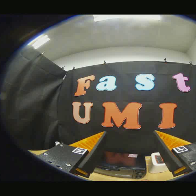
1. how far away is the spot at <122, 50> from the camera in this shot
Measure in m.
About 1.896 metres from the camera.
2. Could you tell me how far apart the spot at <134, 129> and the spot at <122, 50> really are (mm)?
About 2078 millimetres apart.
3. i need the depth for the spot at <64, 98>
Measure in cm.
Somewhere near 125.7 centimetres.
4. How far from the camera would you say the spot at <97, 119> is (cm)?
92.5 centimetres from the camera.
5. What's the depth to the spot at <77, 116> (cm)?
Around 106.6 centimetres.
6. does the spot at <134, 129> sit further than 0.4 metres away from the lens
yes
